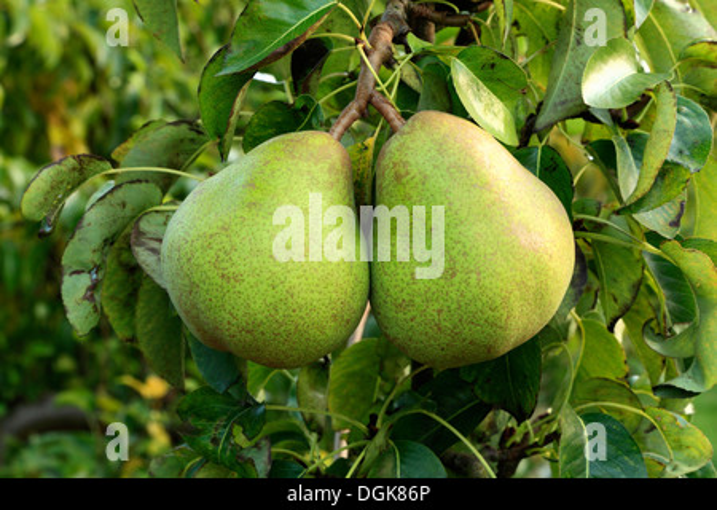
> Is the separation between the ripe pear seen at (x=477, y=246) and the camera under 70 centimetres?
Yes
